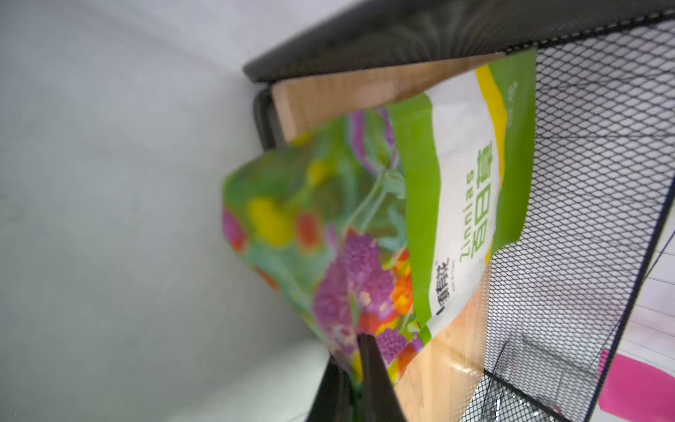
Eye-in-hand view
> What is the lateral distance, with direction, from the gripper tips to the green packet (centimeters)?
right by 2.4
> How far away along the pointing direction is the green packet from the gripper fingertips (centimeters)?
2.1
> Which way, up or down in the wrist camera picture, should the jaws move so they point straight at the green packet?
up
